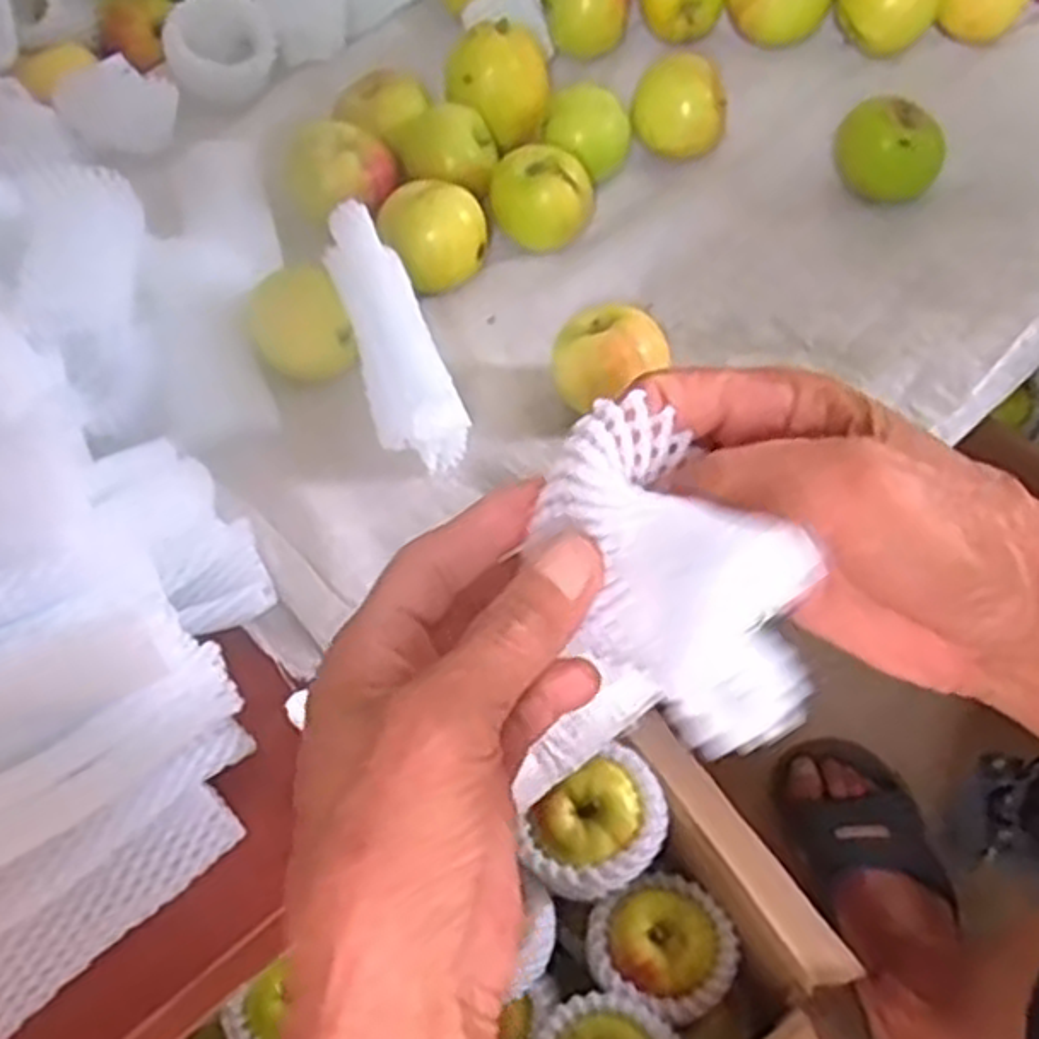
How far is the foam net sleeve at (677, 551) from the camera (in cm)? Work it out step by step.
Opposite edges: (552, 464), (809, 697)
Physical size ~ 9.0 cm
Size in the image = sqrt((809 - 552)**2 + (697 - 464)**2) = 347 px
Focal length ~ 1080 px
Depth = focal length * physical size / size in the image = 1080 * 9.0 / 347 = 28.0 cm
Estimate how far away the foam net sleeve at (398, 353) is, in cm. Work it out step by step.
Opposite edges: (333, 209), (446, 471)
Physical size ~ 14.7 cm
Size in the image = sqrt((446 - 333)**2 + (471 - 209)**2) = 285 px
Depth = focal length * physical size / size in the image = 1080 * 14.7 / 285 = 55.7 cm
